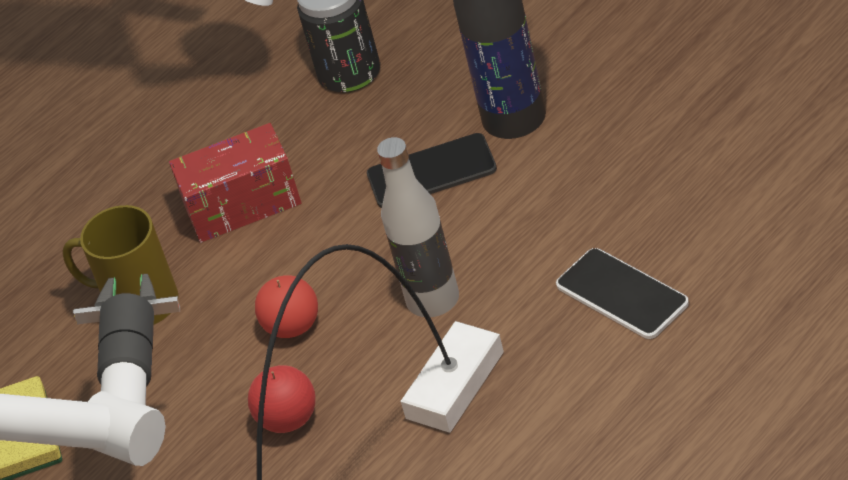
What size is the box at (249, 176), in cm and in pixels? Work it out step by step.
True size ≈ 12.8 cm
Endpoints: (183, 202), (288, 162)
Apparent size = √((288 − 183)² + (202 − 162)²) = 112 px
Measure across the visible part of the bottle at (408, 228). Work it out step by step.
True size ≈ 5.8 cm
Endpoints: (386, 234), (439, 220)
Apparent size = √((439 − 386)² + (234 − 220)²) = 55 px
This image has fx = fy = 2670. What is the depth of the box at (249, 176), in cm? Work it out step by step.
Distance from the camera = focal length × true size ÷ apparent size = 2670 × 12.8 ÷ 112 = 305.1 cm
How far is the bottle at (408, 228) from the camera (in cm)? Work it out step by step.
Distance from the camera = focal length × true size ÷ apparent size = 2670 × 5.8 ÷ 55 = 281.6 cm
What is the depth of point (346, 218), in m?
3.05
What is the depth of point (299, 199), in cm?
307.3
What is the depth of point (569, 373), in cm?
282.2
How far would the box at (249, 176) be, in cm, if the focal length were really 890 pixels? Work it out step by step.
Distance from the camera = focal length × true size ÷ apparent size = 890 × 12.8 ÷ 112 = 101.7 cm
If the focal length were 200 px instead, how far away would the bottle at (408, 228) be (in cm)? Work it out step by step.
Distance from the camera = focal length × true size ÷ apparent size = 200 × 5.8 ÷ 55 = 21.1 cm
